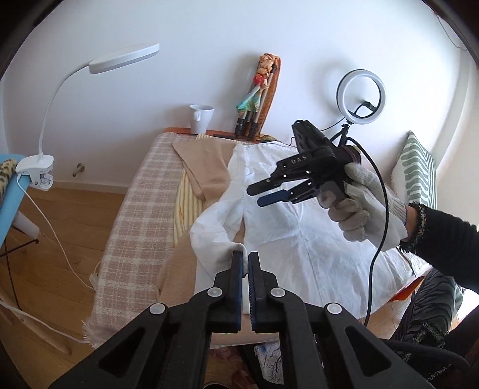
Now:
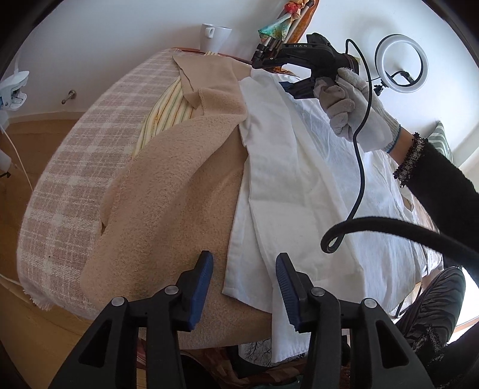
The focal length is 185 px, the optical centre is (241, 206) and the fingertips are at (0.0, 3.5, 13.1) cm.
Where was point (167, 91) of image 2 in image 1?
[180, 186]
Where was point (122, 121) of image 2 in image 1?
[157, 216]
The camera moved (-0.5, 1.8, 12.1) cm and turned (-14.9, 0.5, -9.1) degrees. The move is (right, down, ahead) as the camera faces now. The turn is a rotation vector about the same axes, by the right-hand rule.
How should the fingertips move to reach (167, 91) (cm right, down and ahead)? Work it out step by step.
Match in image 1: (180, 186)
Lens distortion: too large to triangulate
Estimated depth ≈ 21.6 cm
Right of the camera ≈ -10.9 cm
Down from the camera ≈ -16.9 cm
From the fingertips = (right, down, depth) - fingertips = (-10.9, -16.9, 21.6) - (0.0, 3.5, 13.1) = (-10.9, -20.4, 8.5) cm
If I closed now, would that point be between the fingertips? no
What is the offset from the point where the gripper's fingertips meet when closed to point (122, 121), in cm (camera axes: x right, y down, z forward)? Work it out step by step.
Match in image 1: (157, 216)
Lens distortion: too large to triangulate
Estimated depth ≈ 16.7 cm
Right of the camera ≈ -14.0 cm
Down from the camera ≈ -10.1 cm
From the fingertips = (right, down, depth) - fingertips = (-14.0, -10.1, 16.7) - (0.0, 3.5, 13.1) = (-14.0, -13.6, 3.6) cm
If I closed now, would that point be between the fingertips? no
